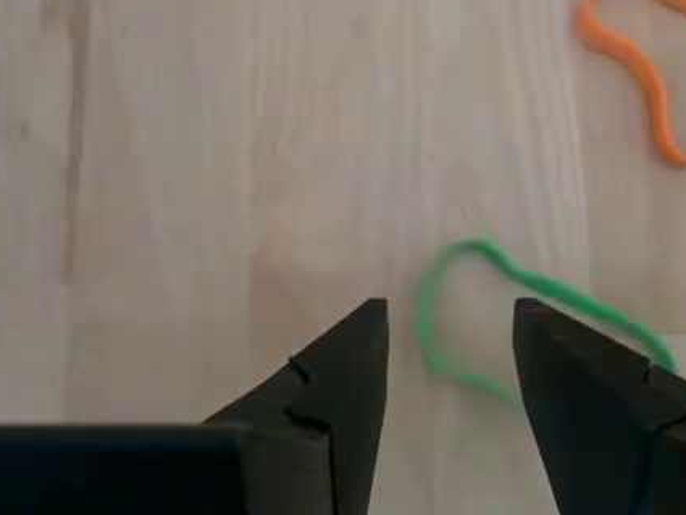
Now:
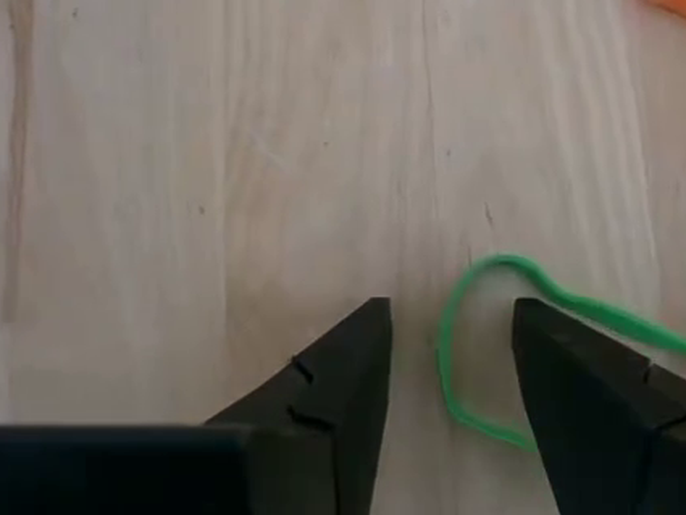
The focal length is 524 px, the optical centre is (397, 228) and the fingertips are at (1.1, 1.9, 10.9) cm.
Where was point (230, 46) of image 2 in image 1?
[255, 65]
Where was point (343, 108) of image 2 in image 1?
[348, 120]
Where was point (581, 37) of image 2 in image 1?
[539, 72]
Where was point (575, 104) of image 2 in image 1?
[532, 123]
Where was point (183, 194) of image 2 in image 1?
[215, 184]
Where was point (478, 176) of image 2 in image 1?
[455, 177]
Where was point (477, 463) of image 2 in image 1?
[451, 404]
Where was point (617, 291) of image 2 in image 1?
[559, 270]
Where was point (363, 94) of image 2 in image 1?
[365, 109]
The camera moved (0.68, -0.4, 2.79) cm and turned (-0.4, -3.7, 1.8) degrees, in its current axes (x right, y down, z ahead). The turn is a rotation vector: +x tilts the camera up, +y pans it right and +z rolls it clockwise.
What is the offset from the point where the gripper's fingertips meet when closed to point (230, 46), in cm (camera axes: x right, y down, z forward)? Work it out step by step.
Same point in image 1: (255, 65)
Lens distortion: small
Corrected for the turn = (255, 65) rotated by (0.4, 3.7, -1.8) degrees = (285, 67)
Parallax in x = 285 − 230 = 55 px
Pixels from centre = 285 − 397 = -112 px
Depth = (focal length × move right − pixels from centre × move ahead) ÷ parallax = (524 × 0.68 − (-112) × 2.79) ÷ 55 = (356.32 − (-312.48)) ÷ 55 = 668.8 ÷ 55 = 12.2 cm
Right of the camera = (x − centre x) × depth ÷ focal length = (230 − 397) × 12.2 ÷ 524 = -3.9 cm
Down from the camera = (y − centre y) × depth ÷ focal length = (46 − 228) × 12.2 ÷ 524 = -4.2 cm
Offset = (right, down, depth) − fingertips = (-3.9, -4.2, 12.2) − (1.1, 1.9, 10.9) = (-5.0, -6.1, 1.3) cm
Would closing now pinch that exact spot? no
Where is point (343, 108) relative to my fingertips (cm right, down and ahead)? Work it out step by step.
Same point in image 1: (348, 120)
Lens distortion: small
Corrected for the turn = (348, 120) rotated by (0.4, 3.7, -1.8) degrees = (379, 118)
Parallax in x = 379 − 343 = 36 px
Pixels from centre = 379 − 397 = -18 px
Depth = (focal length × move right − pixels from centre × move ahead) ÷ parallax = (524 × 0.68 − (-18) × 2.79) ÷ 36 = (356.32 − (-50.22)) ÷ 36 = 406.54 ÷ 36 = 11.3 cm
Right of the camera = (x − centre x) × depth ÷ focal length = (343 − 397) × 11.3 ÷ 524 = -1.2 cm
Down from the camera = (y − centre y) × depth ÷ focal length = (108 − 228) × 11.3 ÷ 524 = -2.6 cm
Offset = (right, down, depth) − fingertips = (-1.2, -2.6, 11.3) − (1.1, 1.9, 10.9) = (-2.3, -4.5, 0.4) cm
Would closing now pinch that exact spot? no
